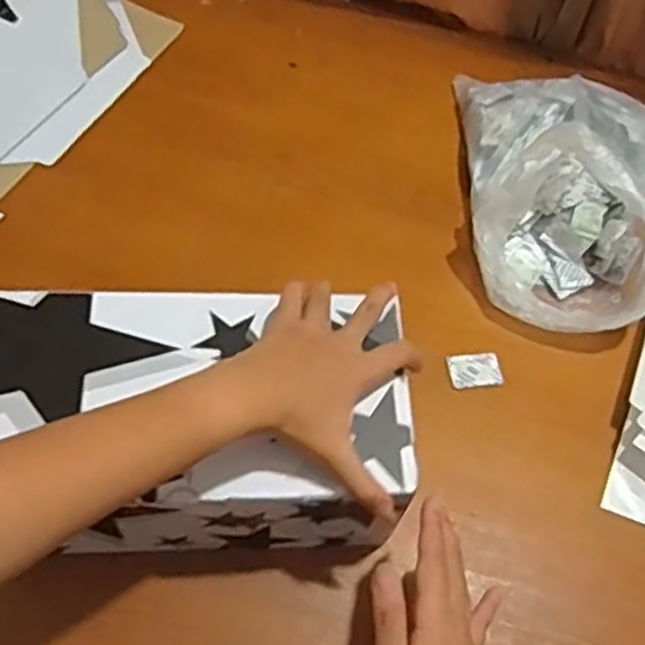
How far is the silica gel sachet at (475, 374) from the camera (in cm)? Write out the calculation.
Opposite edges: (447, 374), (500, 368)
True span ~ 4.3 cm
Apparent span = sqrt((500 - 447)**2 + (374 - 368)**2) = 53 px
Focal length ~ 800 px
Distance from the camera = focal length * true span / apparent span = 800 * 4.3 / 53 = 64.9 cm
